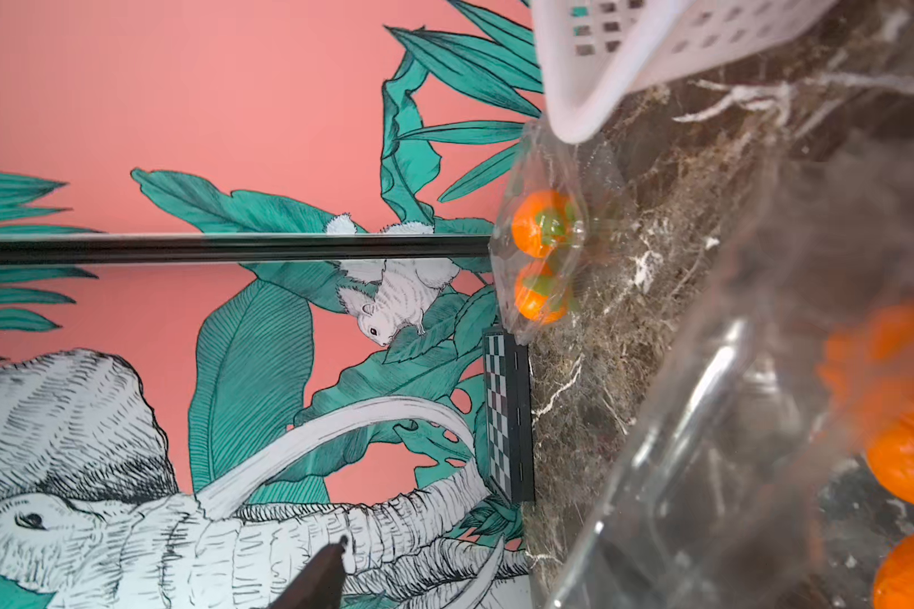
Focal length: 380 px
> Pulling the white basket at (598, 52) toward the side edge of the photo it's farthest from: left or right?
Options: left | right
left
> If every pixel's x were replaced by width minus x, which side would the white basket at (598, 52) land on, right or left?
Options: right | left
left
